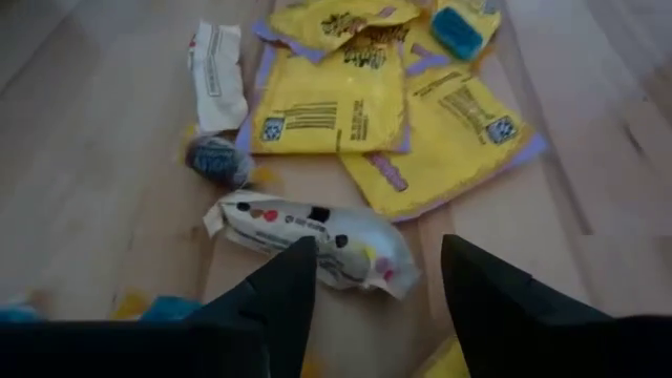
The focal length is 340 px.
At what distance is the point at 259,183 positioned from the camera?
14.5 centimetres

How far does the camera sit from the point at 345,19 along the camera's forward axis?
0.594 ft

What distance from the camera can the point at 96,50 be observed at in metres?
0.202

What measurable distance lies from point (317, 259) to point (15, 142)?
0.163 meters

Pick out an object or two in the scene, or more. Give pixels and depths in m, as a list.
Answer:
- pale speckled sweet (352, 244): 0.108 m

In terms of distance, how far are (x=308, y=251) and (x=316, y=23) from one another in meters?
0.141

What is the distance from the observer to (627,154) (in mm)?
152

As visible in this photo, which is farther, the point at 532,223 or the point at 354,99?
the point at 354,99

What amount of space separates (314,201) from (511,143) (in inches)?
3.42

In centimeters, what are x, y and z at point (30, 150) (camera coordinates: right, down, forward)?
(-14.5, -1.9, 15.9)

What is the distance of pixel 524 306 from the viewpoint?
6.2cm

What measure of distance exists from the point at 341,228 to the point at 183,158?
0.088m

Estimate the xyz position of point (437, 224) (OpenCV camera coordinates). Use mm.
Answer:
(39, 13, 134)

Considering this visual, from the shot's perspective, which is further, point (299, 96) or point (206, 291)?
point (299, 96)

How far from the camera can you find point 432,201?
134 millimetres

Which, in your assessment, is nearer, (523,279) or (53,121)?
(523,279)

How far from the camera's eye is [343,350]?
0.356 feet

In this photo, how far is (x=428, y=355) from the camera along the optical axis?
108 mm
